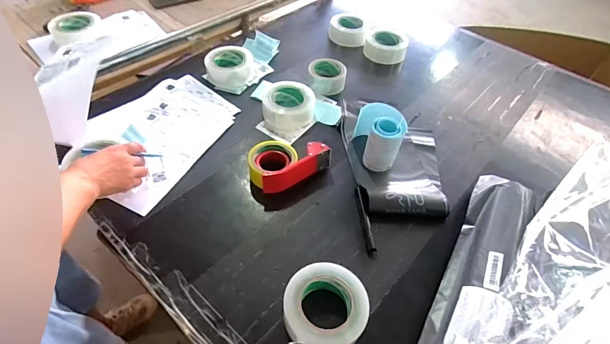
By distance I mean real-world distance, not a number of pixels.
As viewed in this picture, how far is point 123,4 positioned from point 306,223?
3.198 feet

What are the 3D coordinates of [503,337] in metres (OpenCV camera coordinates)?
(0.268, 0.223, 0.462)

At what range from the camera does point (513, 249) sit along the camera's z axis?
55.1 centimetres

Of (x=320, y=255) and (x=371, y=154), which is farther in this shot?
(x=371, y=154)

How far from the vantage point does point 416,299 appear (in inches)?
21.83

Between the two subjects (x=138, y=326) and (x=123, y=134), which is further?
(x=138, y=326)

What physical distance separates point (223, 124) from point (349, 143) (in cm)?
30.1

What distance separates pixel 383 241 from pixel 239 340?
30.5 centimetres

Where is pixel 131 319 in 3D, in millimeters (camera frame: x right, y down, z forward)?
(-655, 556, 1294)

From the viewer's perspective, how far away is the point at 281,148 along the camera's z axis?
71.2 cm

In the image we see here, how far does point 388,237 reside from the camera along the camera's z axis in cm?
65.6

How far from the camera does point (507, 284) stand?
0.51 m

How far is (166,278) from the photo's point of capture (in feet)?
1.87

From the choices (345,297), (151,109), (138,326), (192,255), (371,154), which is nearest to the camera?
(345,297)

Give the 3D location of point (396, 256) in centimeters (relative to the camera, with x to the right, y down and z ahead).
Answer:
(16.7, 15.3, 62.6)

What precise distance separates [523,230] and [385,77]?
0.65 m

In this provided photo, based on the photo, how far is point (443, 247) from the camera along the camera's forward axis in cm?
61.5

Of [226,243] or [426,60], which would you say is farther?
[426,60]

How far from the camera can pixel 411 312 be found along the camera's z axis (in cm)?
54.1

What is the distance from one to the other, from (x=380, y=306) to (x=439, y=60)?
821mm

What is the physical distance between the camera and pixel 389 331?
523 millimetres

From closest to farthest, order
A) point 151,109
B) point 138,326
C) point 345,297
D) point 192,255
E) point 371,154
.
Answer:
point 345,297 → point 192,255 → point 371,154 → point 151,109 → point 138,326

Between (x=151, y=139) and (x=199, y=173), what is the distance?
6.38 inches
